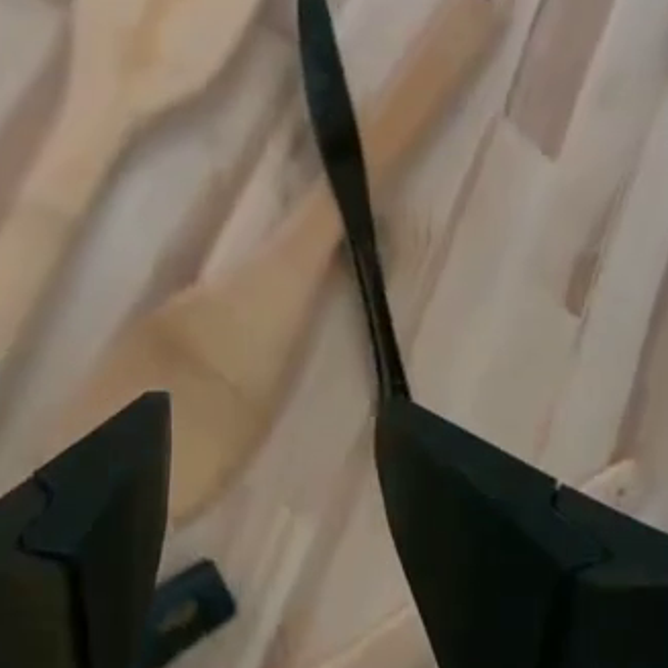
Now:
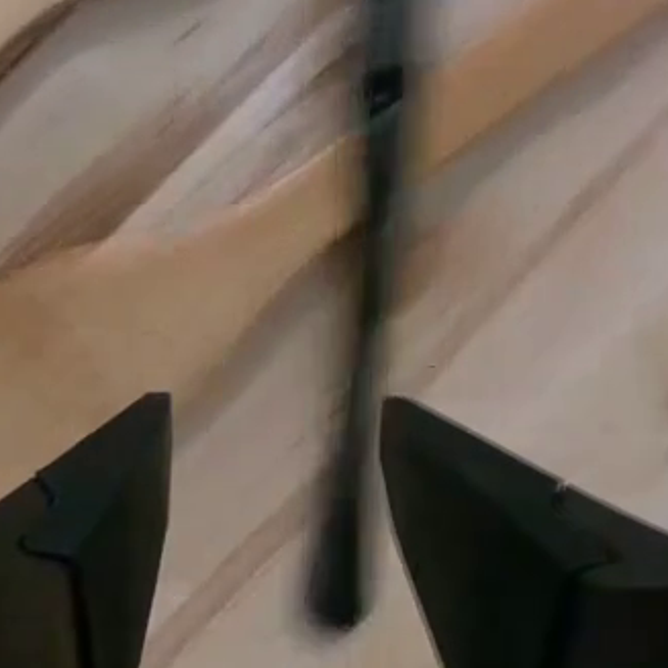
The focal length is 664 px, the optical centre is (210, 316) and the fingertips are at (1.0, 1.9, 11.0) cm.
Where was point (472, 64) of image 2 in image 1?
[373, 125]
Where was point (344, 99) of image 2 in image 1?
[311, 160]
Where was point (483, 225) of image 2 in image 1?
[413, 222]
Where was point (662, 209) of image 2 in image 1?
[510, 183]
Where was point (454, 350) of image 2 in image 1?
[426, 303]
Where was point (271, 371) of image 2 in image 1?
[325, 346]
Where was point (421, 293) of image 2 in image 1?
[393, 272]
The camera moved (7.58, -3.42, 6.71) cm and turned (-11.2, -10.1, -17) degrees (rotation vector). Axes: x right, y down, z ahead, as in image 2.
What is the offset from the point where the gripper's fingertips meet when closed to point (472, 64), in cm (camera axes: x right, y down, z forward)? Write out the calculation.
In image 1: (373, 125)
Lens distortion: small
Corrected for the turn = (373, 125) rotated by (11.2, 10.1, 17) degrees = (600, 41)
Disparity in x = 600 - 472 = 128 px
Pixels from centre = 600 - 210 = 390 px
Depth = (focal length · move right - pixels from centre · move ahead) / disparity = (664 · 7.58 - 390 · 6.71) / 128 = (5033.12 - 2616.9) / 128 = 2416.22 / 128 = 18.9 cm
Right of the camera = (x - centre x) · depth / focal length = (472 - 210) · 18.9 / 664 = 7.5 cm
Down from the camera = (y - centre y) · depth / focal length = (64 - 316) · 18.9 / 664 = -7.2 cm
Offset = (right, down, depth) - fingertips = (7.5, -7.2, 18.9) - (1.0, 1.9, 11.0) = (6.5, -9.1, 7.9) cm
Between the fingers? no
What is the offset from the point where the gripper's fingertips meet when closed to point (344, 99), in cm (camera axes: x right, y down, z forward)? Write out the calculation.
In image 1: (311, 160)
Lens distortion: small
Corrected for the turn = (311, 160) rotated by (11.2, 10.1, 17) degrees = (513, 64)
Disparity in x = 513 - 344 = 169 px
Pixels from centre = 513 - 210 = 303 px
Depth = (focal length · move right - pixels from centre · move ahead) / disparity = (664 · 7.58 - 303 · 6.71) / 169 = (5033.12 - 2033.13) / 169 = 2999.99 / 169 = 17.8 cm
Right of the camera = (x - centre x) · depth / focal length = (344 - 210) · 17.8 / 664 = 3.6 cm
Down from the camera = (y - centre y) · depth / focal length = (99 - 316) · 17.8 / 664 = -5.8 cm
Offset = (right, down, depth) - fingertips = (3.6, -5.8, 17.8) - (1.0, 1.9, 11.0) = (2.6, -7.7, 6.8) cm
Between the fingers? no
